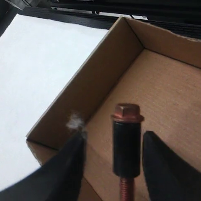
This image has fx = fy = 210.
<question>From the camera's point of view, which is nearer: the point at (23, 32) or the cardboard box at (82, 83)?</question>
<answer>the cardboard box at (82, 83)</answer>
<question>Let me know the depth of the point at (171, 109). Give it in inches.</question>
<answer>about 7.1 in</answer>
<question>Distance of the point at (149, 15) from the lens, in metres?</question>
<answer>about 0.269 m</answer>
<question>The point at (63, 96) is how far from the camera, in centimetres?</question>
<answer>about 19.9 cm</answer>
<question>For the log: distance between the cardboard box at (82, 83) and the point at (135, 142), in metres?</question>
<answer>about 0.109 m</answer>
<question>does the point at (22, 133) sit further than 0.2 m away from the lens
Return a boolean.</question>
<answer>true</answer>
